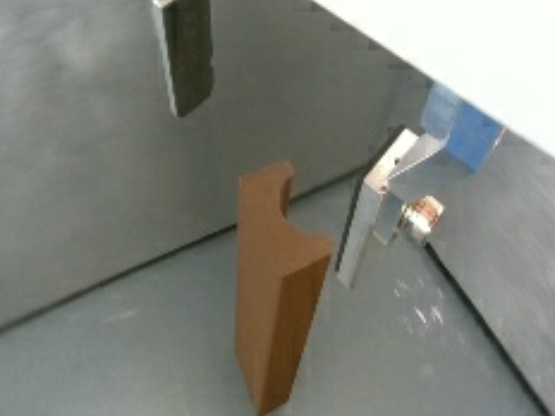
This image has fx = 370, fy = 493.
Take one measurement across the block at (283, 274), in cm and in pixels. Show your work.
Physical size ~ 15.1 cm
Edges: (280, 405), (286, 164)
Apparent size = sqrt((286 - 280)**2 + (405 - 164)**2) = 241 px
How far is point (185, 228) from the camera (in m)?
0.340
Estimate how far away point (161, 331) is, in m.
0.313
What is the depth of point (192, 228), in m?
0.343
